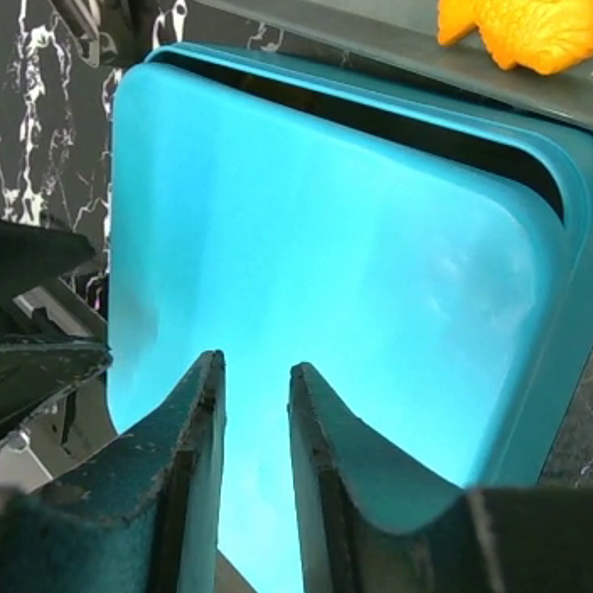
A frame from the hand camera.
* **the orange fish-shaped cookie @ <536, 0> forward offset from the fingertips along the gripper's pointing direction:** 10.3cm
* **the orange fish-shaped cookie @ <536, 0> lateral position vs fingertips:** 8.2cm to the right
